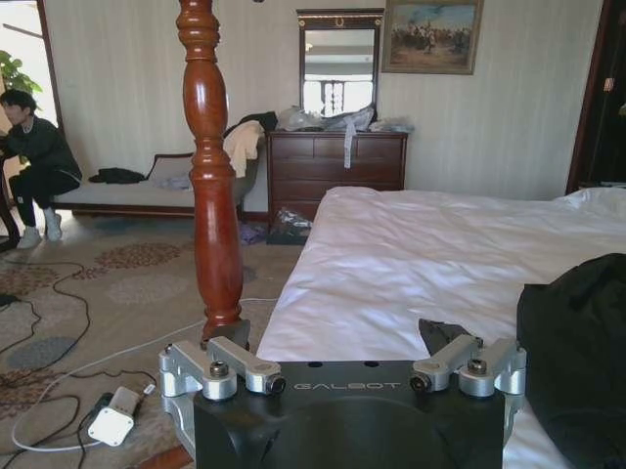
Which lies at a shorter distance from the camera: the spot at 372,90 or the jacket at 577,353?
the jacket at 577,353
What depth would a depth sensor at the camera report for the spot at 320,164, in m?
approximately 3.27 m
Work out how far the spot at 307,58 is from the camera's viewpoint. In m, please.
approximately 3.46 m
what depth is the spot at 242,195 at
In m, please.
approximately 3.45 m
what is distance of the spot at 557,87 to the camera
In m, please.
approximately 3.40 m
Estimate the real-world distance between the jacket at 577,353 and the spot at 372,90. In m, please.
approximately 3.44 m
